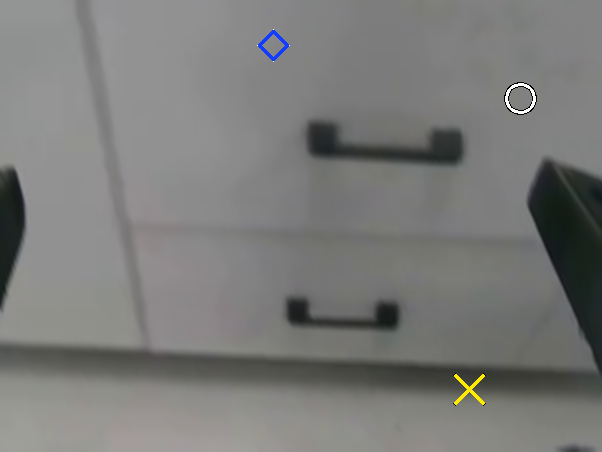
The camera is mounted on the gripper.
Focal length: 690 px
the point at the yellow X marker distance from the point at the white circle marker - 46.4 centimetres.
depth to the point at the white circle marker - 44.3 centimetres.
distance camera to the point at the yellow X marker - 81.7 centimetres.
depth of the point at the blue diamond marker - 39.9 centimetres.
